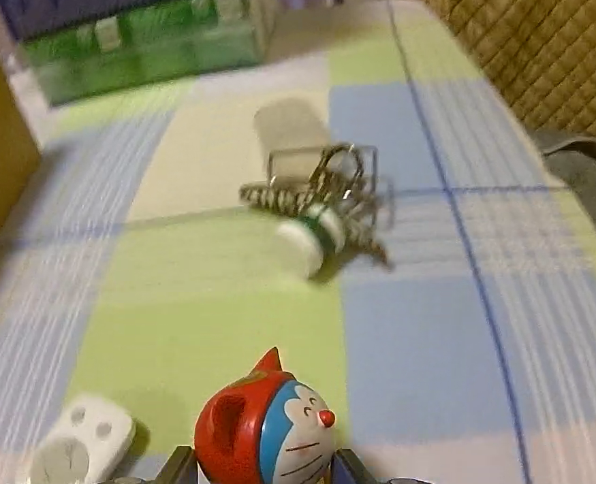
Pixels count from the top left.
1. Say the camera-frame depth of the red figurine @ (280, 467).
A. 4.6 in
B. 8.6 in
A
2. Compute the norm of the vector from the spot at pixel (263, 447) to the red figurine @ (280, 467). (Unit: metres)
0.007 m
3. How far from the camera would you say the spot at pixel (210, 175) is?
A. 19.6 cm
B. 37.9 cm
B
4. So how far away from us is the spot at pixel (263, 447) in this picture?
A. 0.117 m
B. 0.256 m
A
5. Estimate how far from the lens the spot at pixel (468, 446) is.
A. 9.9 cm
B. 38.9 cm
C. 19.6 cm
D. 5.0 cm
C
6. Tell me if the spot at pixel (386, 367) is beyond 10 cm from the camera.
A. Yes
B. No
A
